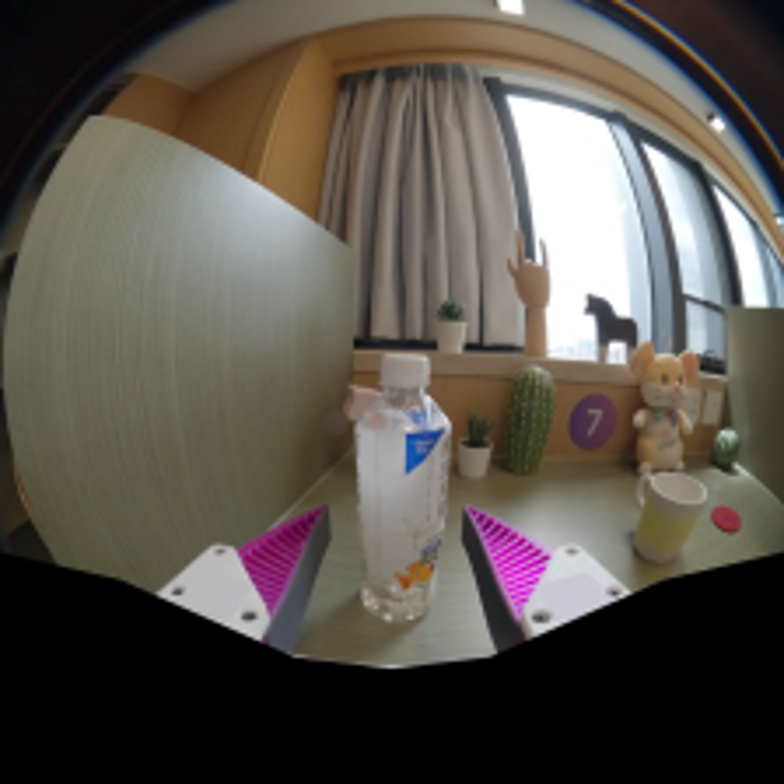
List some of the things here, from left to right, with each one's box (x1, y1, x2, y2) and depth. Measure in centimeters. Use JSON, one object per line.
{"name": "gray curtain", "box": [318, 66, 522, 346], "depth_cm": 77.0}
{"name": "clear plastic bottle", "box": [354, 354, 452, 623], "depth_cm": 17.5}
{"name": "potted succulent plant", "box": [438, 301, 466, 354], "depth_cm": 56.8}
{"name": "green cactus", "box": [438, 301, 466, 322], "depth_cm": 56.9}
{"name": "potted succulent plant", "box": [458, 413, 494, 480], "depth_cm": 48.1}
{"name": "green cactus", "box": [508, 364, 556, 476], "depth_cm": 46.4}
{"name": "wooden hand model", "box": [508, 231, 550, 357], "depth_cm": 59.4}
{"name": "black horse figurine", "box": [584, 294, 637, 360], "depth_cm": 54.3}

